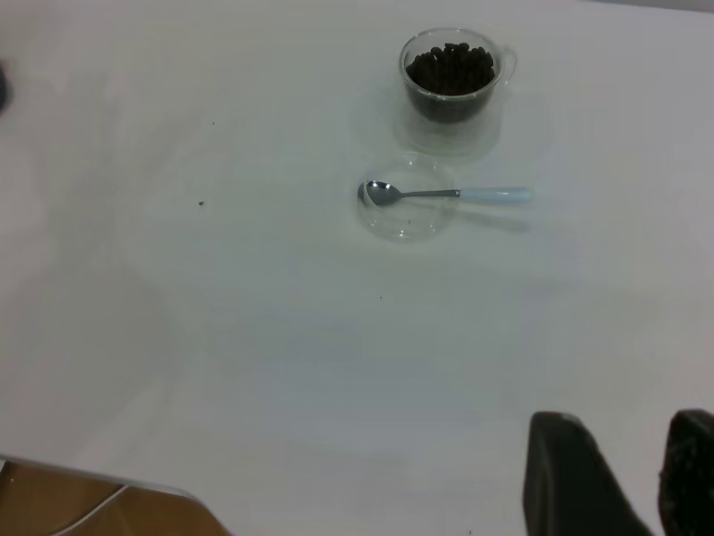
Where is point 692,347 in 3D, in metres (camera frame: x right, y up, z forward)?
(0.248, -0.054, 0.499)

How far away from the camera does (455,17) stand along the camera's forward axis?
699 millimetres

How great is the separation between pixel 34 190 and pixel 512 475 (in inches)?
18.21

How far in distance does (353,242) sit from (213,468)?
20.7cm

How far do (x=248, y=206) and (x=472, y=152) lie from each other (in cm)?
20.4

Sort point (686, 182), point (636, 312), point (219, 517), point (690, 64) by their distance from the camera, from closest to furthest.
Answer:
point (219, 517), point (636, 312), point (686, 182), point (690, 64)

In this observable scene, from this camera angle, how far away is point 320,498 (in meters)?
0.455

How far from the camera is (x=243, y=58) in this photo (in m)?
0.681

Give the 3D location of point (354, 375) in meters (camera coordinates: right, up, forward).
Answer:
(0.002, -0.075, 0.499)

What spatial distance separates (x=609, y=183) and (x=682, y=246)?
0.078 metres

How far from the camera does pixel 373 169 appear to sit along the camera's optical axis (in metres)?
0.599

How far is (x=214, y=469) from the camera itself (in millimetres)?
468

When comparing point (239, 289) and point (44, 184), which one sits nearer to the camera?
point (239, 289)

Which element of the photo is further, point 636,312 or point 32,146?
point 32,146

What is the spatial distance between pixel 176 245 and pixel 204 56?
0.228m

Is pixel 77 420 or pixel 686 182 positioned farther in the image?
pixel 686 182

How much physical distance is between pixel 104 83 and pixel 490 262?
41.5 centimetres

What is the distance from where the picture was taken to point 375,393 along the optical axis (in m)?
0.491

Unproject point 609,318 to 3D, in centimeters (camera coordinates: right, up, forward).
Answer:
(19.5, -3.4, 51.4)

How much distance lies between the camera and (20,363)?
1.688ft

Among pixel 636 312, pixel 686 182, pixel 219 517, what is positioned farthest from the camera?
pixel 686 182

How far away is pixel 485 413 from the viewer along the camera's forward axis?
0.480 m

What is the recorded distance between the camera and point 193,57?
68.4 cm
